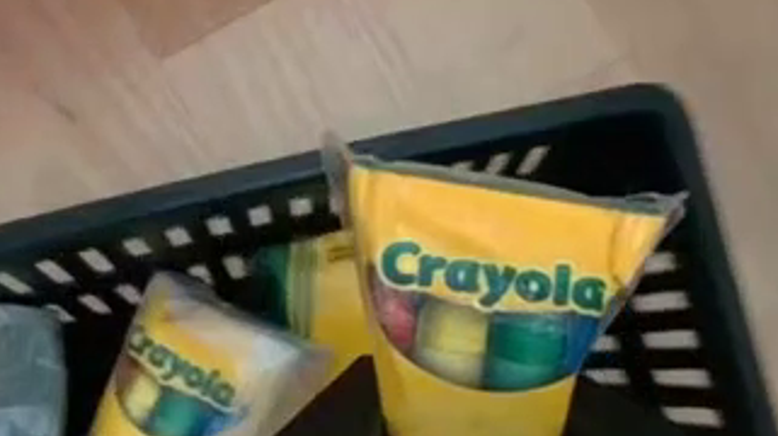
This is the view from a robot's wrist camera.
Question: What's the left-right and up-down distance between where the gripper is pointing and the yellow crayon pack seen at (493, 357)?
Answer: Right by 2 mm and up by 17 mm.

